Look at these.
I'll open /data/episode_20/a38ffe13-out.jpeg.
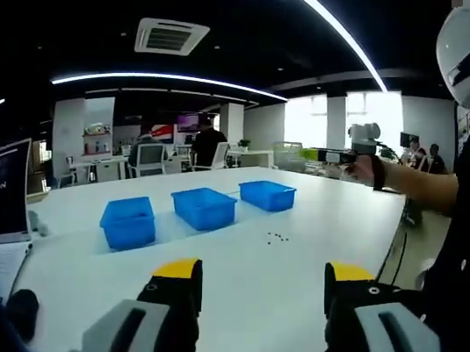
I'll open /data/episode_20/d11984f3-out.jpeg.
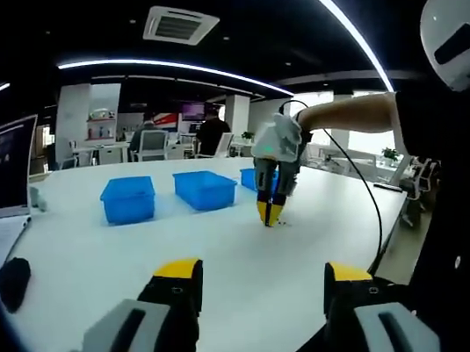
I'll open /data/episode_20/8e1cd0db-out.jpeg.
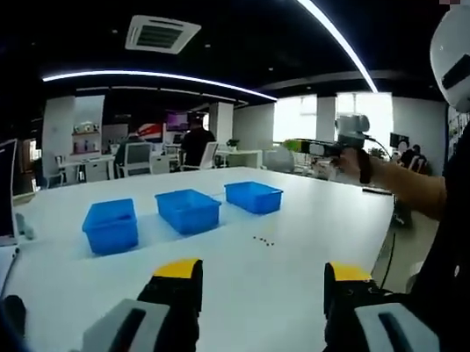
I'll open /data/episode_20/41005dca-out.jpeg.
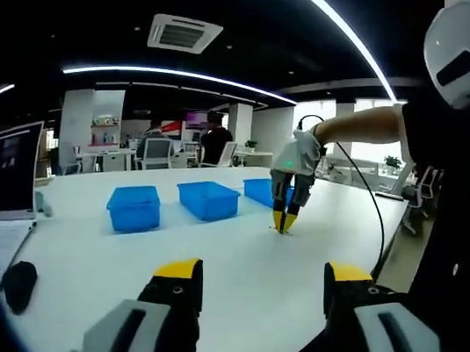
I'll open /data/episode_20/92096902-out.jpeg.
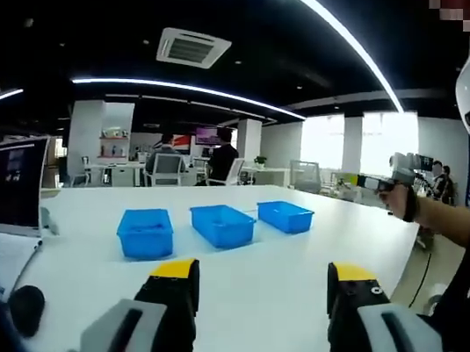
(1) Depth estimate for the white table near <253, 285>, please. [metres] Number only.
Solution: 0.25
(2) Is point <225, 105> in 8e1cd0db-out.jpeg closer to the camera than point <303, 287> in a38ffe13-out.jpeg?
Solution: no
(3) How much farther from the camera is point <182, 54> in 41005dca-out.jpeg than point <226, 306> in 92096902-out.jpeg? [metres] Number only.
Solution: 2.46
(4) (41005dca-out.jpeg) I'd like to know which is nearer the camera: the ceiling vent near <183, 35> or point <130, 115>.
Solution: ceiling vent near <183, 35>
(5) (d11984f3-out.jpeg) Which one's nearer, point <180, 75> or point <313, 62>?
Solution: point <313, 62>
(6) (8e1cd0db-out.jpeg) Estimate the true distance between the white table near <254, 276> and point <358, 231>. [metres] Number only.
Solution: 0.30
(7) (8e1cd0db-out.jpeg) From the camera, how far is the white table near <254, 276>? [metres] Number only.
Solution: 0.24
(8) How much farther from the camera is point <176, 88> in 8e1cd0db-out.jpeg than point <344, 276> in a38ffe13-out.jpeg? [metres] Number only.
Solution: 4.11
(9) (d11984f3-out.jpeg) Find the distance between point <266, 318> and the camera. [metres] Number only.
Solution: 0.14
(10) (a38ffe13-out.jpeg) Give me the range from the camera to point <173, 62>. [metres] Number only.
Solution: 2.87
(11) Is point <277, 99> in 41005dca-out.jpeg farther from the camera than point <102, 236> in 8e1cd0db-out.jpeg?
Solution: yes
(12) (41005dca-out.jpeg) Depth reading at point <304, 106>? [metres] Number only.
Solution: 4.36
